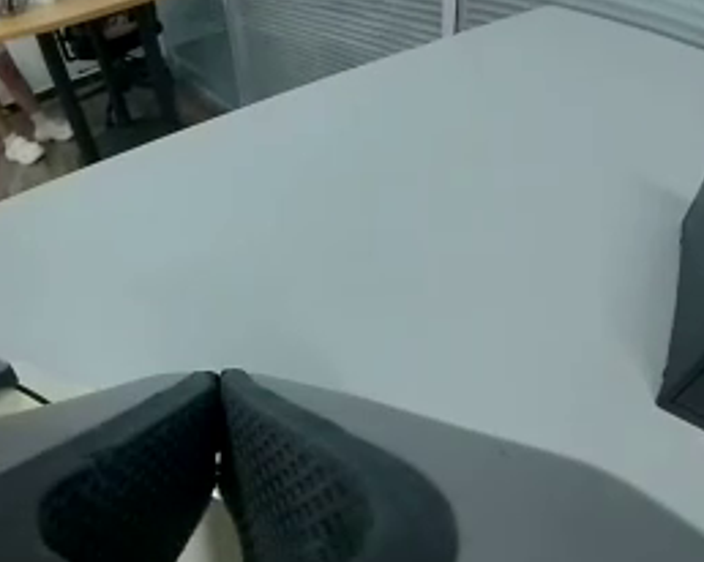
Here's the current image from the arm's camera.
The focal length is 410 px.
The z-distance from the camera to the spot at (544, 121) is 36 cm.
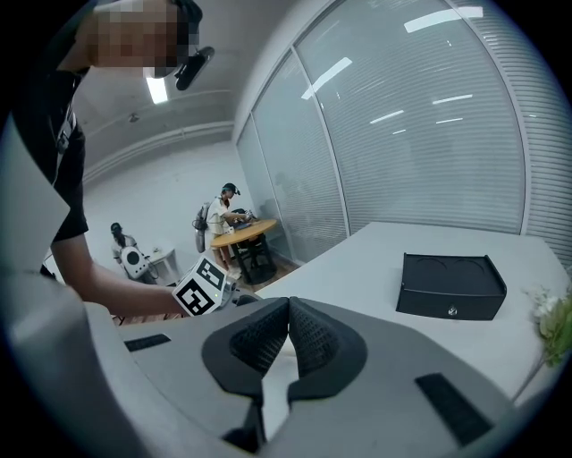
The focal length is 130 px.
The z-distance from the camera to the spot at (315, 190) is 126 cm.
